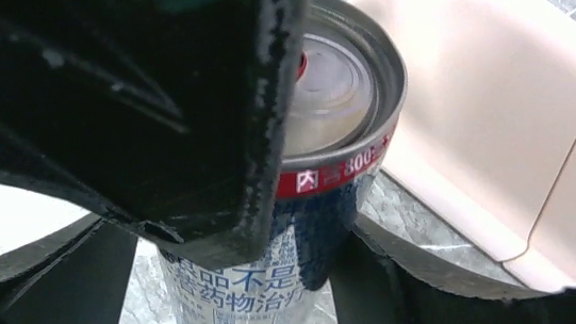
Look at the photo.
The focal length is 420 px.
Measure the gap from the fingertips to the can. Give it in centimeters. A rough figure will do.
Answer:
5
